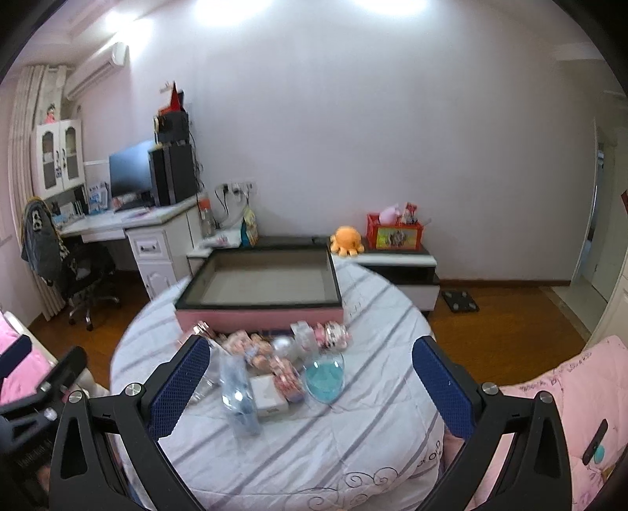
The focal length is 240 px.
(1) Would the orange plush have a bigger row number than the white charger block seen at [269, 401] in an image array where row 0 is the top?
Solution: no
(2) In a depth image where larger numbers mean farther from the camera, which would have the smaller value, the orange plush or the white charger block seen at [269, 401]?
Solution: the white charger block
(3) If the two objects were actually the same size, which would look smaller in the image, the orange plush or the white charger block seen at [269, 401]?
Solution: the orange plush
(4) Which of the white charger block seen at [269, 401] or the orange plush would a wiper moving upward from the image's bottom border reach sooner?
Solution: the white charger block
